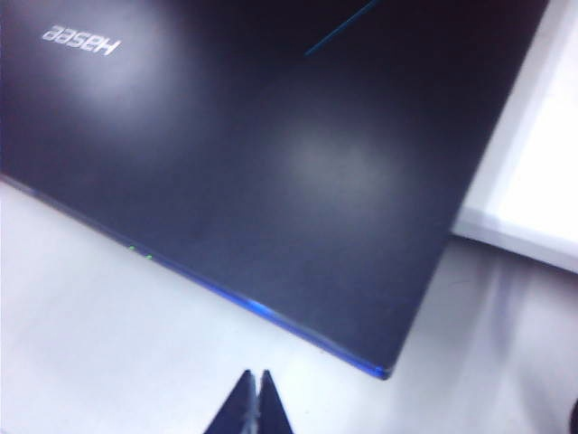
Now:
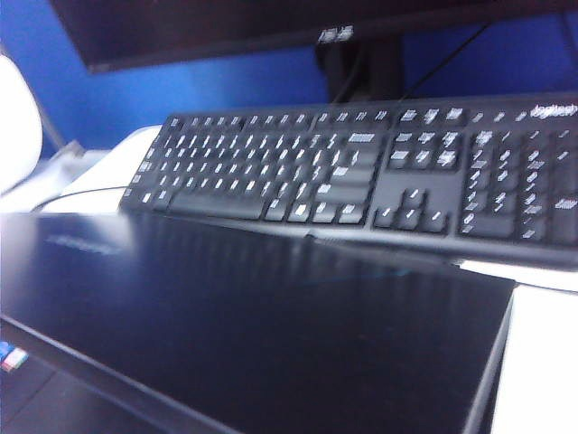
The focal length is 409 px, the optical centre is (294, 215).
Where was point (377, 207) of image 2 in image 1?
out of view
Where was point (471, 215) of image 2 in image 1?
out of view
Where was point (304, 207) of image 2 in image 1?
out of view
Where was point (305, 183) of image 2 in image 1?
out of view
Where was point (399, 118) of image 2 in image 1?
out of view
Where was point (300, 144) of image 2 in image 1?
out of view
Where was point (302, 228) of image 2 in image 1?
out of view
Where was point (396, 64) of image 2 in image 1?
out of view
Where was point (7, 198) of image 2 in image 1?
out of view
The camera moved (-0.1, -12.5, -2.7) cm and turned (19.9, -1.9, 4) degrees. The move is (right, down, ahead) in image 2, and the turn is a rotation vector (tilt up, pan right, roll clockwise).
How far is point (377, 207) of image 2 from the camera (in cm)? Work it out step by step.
Match in image 1: out of view, so can't triangulate
Estimated depth ~ 34.0 cm
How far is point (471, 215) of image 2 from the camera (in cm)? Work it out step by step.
Match in image 1: out of view, so can't triangulate
Estimated depth ~ 30.7 cm
